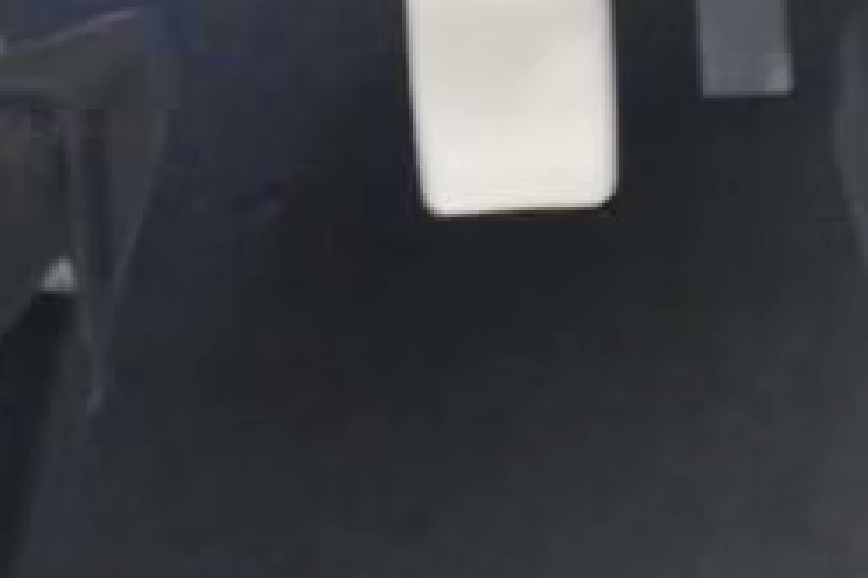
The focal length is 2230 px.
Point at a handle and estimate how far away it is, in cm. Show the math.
Position in the image: (516, 89)
Edges: (415, 94), (614, 82)
Size in pixels = √((614 - 415)² + (94 - 82)²) = 199 px
Physical size ≈ 1.5 cm
Depth = focal length · physical size / size in pixels = 2230 · 1.5 / 199 = 16.8 cm
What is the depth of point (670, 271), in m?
0.243
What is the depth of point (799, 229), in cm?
24.2
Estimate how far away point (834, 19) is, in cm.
24.1
